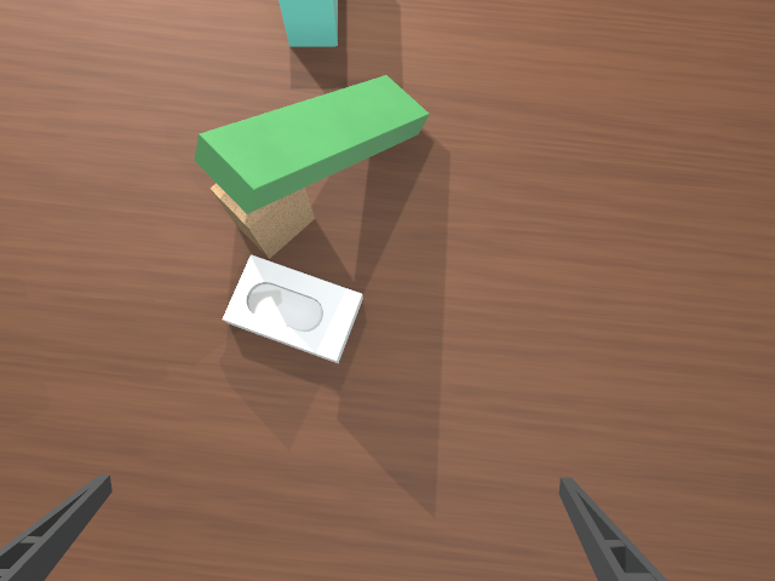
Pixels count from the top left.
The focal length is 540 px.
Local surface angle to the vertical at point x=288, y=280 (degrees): 89
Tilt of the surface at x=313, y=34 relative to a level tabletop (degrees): 90
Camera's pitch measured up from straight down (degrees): 14
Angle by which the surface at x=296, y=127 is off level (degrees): 32
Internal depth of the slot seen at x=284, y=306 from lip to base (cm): 0.7
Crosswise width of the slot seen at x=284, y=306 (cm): 2.7
